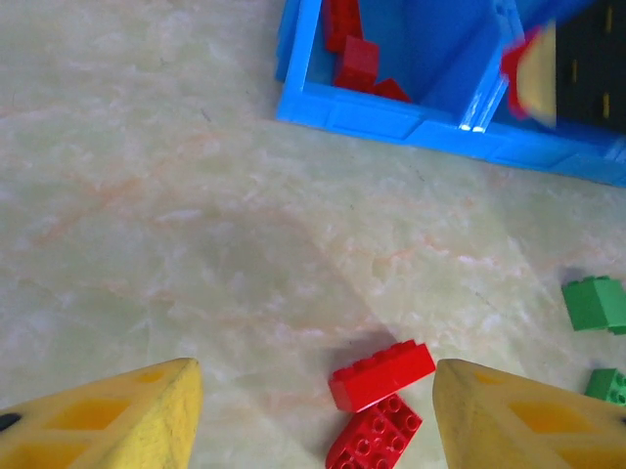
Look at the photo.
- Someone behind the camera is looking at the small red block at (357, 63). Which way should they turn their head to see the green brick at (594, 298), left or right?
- Right
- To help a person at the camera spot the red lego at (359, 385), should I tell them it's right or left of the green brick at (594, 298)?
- Left
